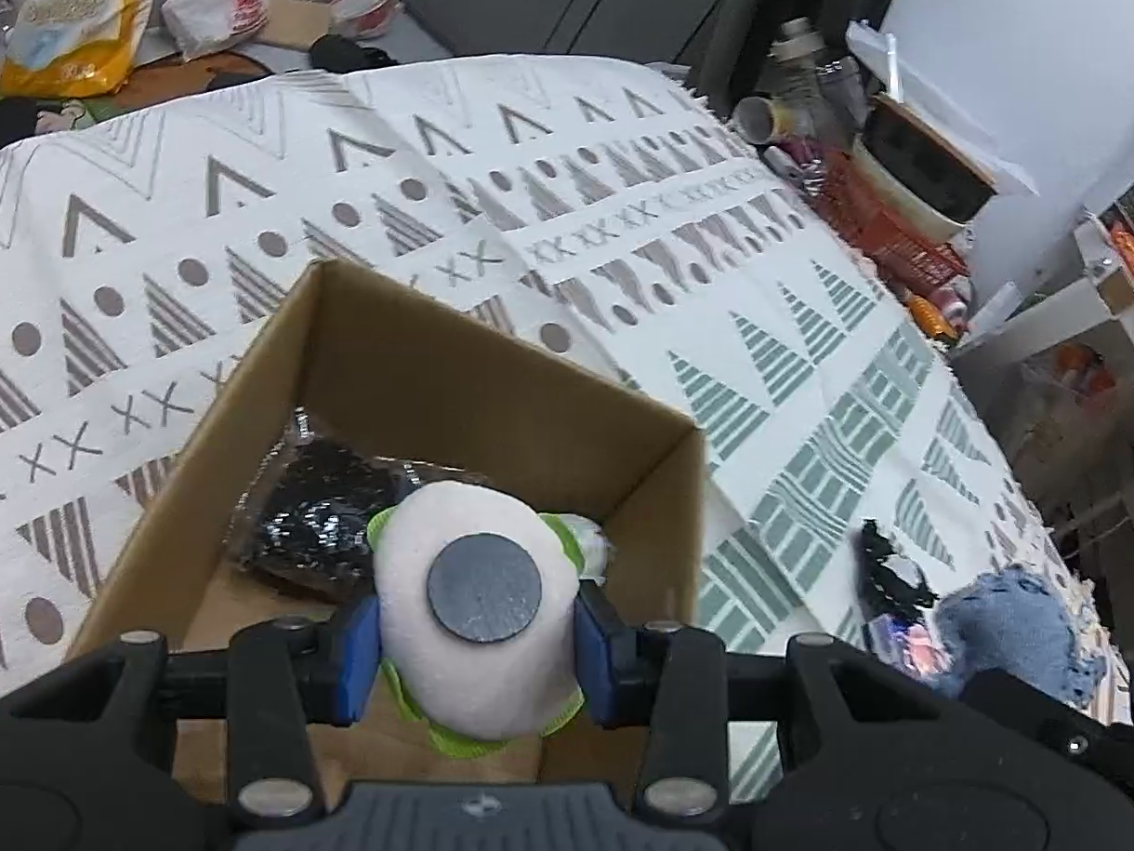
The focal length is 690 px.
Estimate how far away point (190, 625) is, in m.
0.23
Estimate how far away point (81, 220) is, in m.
0.29
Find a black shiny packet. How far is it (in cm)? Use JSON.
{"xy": [320, 526], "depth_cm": 23.2}
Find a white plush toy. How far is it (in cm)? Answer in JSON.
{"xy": [478, 647], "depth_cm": 12.9}
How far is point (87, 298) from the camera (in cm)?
27.7
